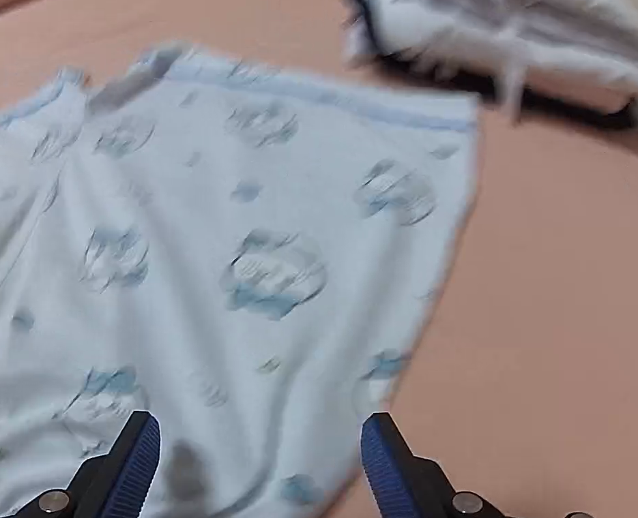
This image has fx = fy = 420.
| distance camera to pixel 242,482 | 14 cm |
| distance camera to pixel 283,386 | 16 cm |
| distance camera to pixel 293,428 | 15 cm |
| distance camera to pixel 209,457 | 14 cm |
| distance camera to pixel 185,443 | 14 cm |
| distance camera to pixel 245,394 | 16 cm |
